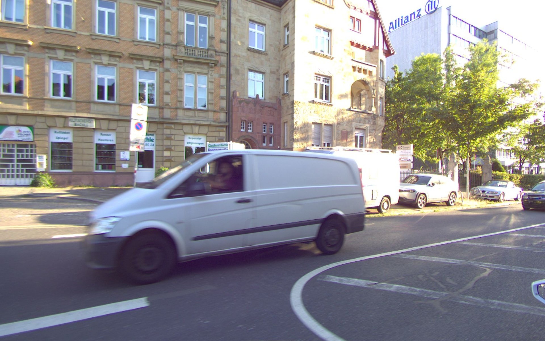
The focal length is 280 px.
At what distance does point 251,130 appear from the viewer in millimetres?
20180

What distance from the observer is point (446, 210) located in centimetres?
1201

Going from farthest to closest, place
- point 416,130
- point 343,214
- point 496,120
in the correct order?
point 416,130, point 496,120, point 343,214

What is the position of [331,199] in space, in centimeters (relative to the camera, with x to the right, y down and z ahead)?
(108, 49, 526)

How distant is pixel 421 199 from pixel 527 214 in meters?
3.84

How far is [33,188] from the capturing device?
43.9ft

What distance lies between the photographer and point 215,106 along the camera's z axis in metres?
19.0

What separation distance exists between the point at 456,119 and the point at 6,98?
25.8 m

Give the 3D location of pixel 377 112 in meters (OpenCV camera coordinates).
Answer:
(9.90, -5.49, 26.79)

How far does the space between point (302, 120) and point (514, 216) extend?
520 inches

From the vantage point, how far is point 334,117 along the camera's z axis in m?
21.9

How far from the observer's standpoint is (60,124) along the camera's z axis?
16.7 metres

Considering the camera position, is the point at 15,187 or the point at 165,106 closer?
the point at 15,187

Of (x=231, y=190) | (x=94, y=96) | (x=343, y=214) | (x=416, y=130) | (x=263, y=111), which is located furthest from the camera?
(x=416, y=130)

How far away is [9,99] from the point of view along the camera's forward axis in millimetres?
15682

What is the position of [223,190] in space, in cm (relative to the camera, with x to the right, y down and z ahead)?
(-78, 27, 426)

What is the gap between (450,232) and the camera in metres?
6.99

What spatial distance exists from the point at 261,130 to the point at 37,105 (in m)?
13.4

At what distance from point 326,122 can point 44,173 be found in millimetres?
18615

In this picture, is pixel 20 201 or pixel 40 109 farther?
pixel 40 109

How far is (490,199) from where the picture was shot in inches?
669

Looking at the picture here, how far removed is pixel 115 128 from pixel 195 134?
483 centimetres
